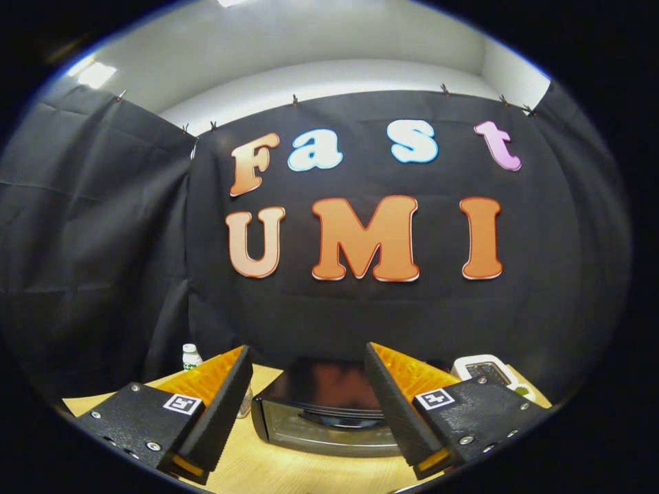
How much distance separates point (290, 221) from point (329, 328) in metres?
0.449

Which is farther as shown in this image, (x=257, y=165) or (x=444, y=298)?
(x=257, y=165)

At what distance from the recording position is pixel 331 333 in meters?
0.706

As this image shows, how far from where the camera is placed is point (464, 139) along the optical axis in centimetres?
64.7

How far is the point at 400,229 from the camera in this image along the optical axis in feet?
2.253

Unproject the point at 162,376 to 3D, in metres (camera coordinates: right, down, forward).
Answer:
(-0.736, 0.672, 0.629)

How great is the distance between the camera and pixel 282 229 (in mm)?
802

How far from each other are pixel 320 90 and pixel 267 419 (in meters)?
1.418

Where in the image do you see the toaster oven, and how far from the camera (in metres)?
[325, 418], 0.227 metres

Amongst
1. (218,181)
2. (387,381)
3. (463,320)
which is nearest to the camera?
(387,381)

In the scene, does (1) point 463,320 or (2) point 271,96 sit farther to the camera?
(2) point 271,96

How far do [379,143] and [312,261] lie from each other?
55.9cm

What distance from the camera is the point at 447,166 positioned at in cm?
66.1

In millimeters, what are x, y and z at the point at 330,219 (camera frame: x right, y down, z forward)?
(5, -108, 754)

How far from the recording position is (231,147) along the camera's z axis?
94.1 centimetres

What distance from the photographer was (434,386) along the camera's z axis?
78 millimetres

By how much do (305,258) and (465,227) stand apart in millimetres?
555

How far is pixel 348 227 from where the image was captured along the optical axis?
2.408ft
